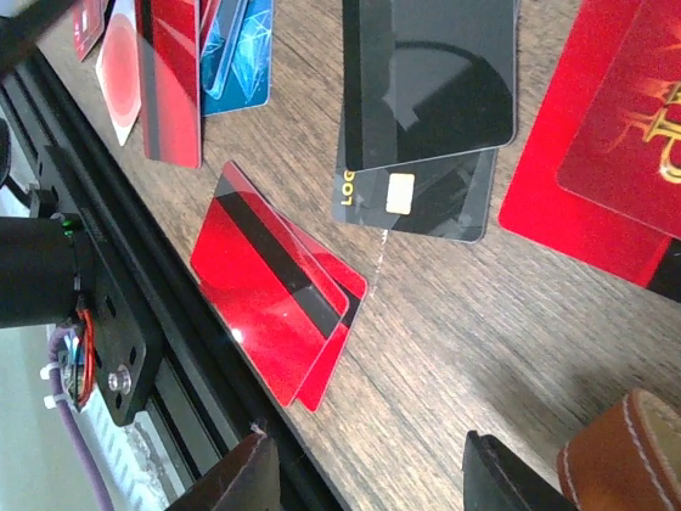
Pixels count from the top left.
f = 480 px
Which sideways direction, as seen in the image, moves the gripper toward the black card at 435,197? -> right
In this gripper-camera view, which is farther from the fingertips: the red VIP card at 660,152 or the blue card at 236,55? -> the blue card
Should the blue card at 236,55 go down or up in the frame in order to reach the black card at 435,197? -> down
